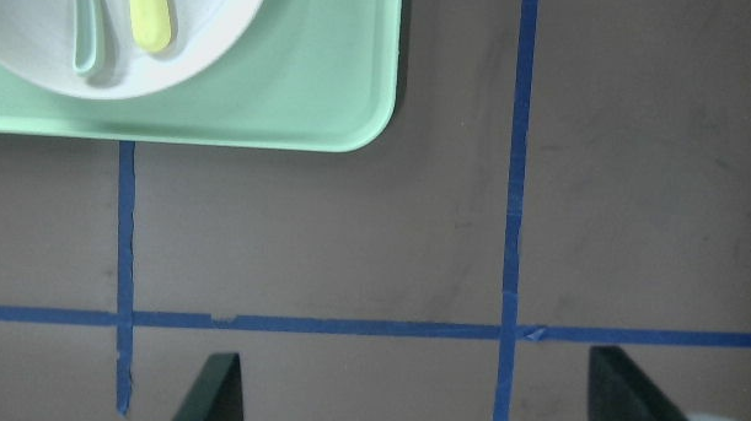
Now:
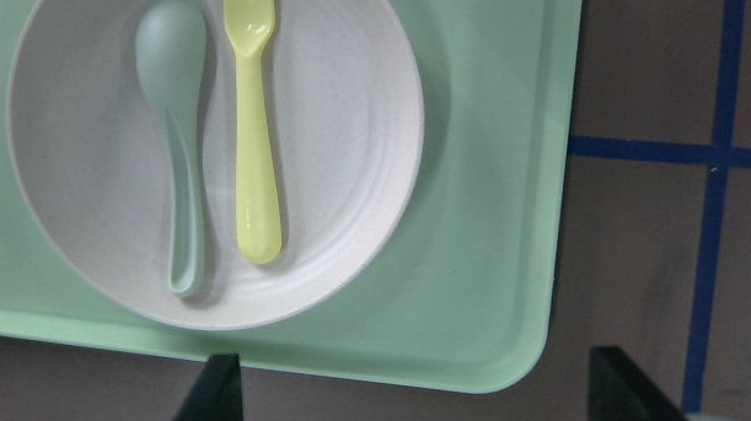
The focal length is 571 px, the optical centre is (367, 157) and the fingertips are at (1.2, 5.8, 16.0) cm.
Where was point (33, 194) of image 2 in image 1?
out of view
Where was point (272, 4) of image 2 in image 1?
out of view
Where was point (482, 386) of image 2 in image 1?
[345, 145]
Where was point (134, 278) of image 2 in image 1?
[44, 66]
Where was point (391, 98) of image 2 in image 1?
out of view
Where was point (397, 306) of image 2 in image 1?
[274, 88]
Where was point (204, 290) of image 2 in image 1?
[106, 75]
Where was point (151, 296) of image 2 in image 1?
[59, 79]
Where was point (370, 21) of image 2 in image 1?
out of view
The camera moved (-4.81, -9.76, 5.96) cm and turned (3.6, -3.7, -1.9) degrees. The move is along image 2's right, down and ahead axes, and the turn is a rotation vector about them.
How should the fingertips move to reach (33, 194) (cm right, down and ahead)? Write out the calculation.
Same point in image 1: out of view, so can't triangulate
Depth by eye ≈ 27.4 cm
Right of the camera = (x − centre x) × depth ÷ focal length = (33 − 367) × 27.4 ÷ 571 = -16.0 cm
Down from the camera = (y − centre y) × depth ÷ focal length = (194 − 157) × 27.4 ÷ 571 = 1.8 cm
From the fingertips = (right, down, depth) − fingertips = (-16.0, 1.8, 27.4) − (1.2, 5.8, 16.0) = (-17.2, -4.0, 11.4) cm
Between the fingers? no
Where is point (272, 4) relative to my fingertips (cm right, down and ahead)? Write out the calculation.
Same point in image 1: out of view, so can't triangulate
Depth by eye ≈ 28.0 cm
Right of the camera = (x − centre x) × depth ÷ focal length = (272 − 367) × 28.0 ÷ 571 = -4.7 cm
Down from the camera = (y − centre y) × depth ÷ focal length = (4 − 157) × 28.0 ÷ 571 = -7.5 cm
From the fingertips = (right, down, depth) − fingertips = (-4.7, -7.5, 28.0) − (1.2, 5.8, 16.0) = (-5.9, -13.3, 12.0) cm
Between the fingers? no
